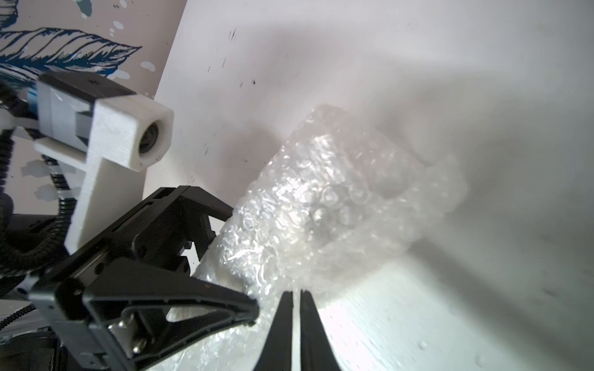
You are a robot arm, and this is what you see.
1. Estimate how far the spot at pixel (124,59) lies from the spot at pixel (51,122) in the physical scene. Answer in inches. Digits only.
18.9
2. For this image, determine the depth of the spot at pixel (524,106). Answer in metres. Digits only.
0.102
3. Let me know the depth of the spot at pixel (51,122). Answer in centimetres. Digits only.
9.9
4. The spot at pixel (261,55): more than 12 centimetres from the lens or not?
yep
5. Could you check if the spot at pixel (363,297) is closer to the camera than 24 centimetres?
yep
